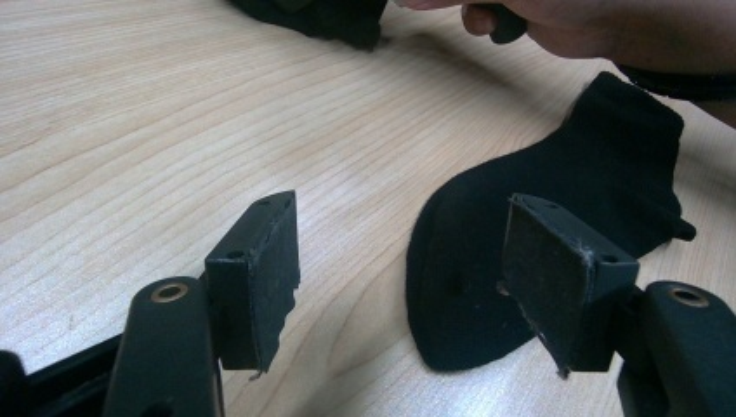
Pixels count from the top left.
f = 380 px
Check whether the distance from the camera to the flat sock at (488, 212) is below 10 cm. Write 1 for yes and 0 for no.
0

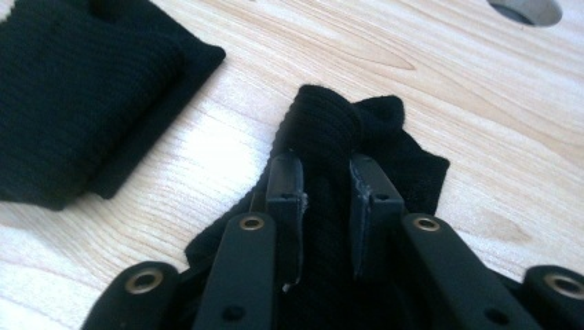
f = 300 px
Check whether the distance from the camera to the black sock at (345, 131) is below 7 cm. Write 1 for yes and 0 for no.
0

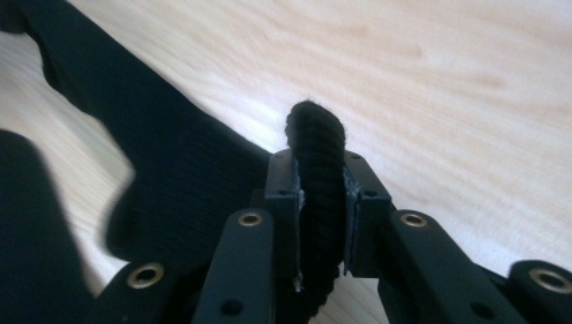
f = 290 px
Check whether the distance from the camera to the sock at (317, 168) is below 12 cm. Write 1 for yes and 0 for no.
1

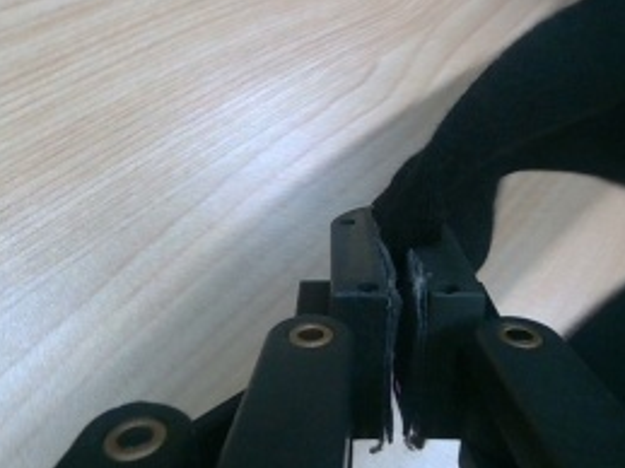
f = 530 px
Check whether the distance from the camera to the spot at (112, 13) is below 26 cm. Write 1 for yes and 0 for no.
1

